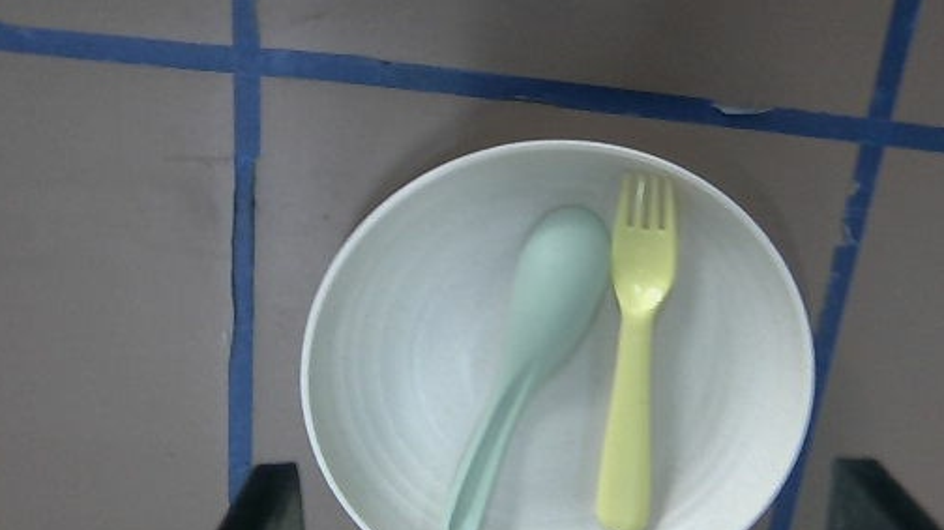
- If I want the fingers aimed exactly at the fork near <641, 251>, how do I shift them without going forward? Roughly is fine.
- 38 millimeters right, 7 millimeters up
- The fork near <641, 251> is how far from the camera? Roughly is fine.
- about 336 millimeters
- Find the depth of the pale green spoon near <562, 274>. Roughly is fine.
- about 332 millimeters
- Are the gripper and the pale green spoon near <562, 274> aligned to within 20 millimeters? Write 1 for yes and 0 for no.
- 1
